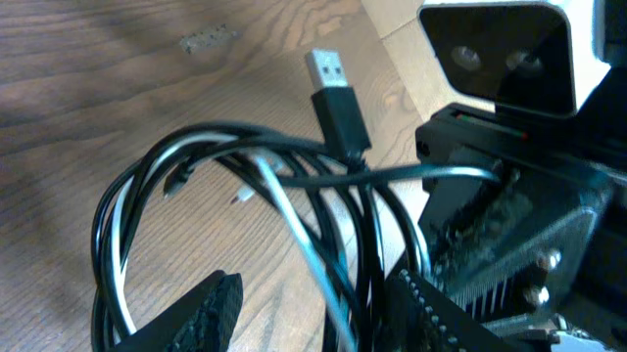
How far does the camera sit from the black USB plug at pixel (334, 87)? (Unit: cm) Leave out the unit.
9.4

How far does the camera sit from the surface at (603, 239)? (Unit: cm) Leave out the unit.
10.6

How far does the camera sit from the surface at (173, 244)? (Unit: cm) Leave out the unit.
23.1

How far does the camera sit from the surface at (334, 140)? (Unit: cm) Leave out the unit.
9.5

